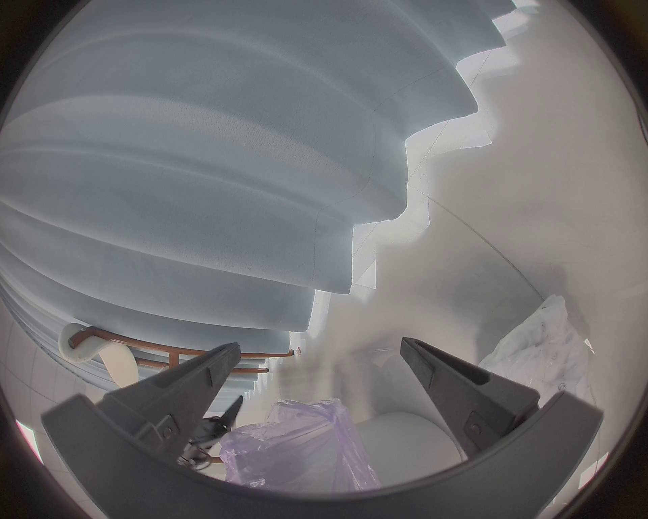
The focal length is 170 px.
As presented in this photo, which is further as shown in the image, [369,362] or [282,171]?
[369,362]

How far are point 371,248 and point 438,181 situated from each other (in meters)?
0.172

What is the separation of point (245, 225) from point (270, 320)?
0.263m

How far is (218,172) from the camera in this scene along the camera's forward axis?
21.8 centimetres

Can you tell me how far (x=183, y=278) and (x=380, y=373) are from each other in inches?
16.82

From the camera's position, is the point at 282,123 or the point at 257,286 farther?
the point at 257,286

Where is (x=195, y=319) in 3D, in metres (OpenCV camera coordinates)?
(-0.284, 0.131, 0.319)

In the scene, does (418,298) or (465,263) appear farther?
(418,298)

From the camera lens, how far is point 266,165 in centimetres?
20.2

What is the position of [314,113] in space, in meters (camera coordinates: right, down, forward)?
(-0.010, -0.159, 0.155)

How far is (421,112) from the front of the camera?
20.3 centimetres

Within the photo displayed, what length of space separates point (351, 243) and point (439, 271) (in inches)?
6.54

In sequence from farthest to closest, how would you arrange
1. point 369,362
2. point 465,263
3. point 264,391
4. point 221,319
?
point 264,391 > point 221,319 > point 369,362 > point 465,263

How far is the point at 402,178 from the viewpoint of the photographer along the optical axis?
234 mm

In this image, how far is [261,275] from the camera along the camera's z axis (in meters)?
0.249

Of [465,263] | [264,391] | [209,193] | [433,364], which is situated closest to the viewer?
[433,364]

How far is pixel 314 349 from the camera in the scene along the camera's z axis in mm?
459

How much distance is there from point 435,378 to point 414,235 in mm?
237

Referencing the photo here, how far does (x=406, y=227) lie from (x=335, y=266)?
5.51 inches

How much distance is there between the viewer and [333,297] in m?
0.423

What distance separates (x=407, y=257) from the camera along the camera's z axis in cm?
26.2

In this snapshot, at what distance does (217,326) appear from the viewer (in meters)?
0.448

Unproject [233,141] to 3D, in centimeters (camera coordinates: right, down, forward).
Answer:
(-10.1, -13.2, 15.7)
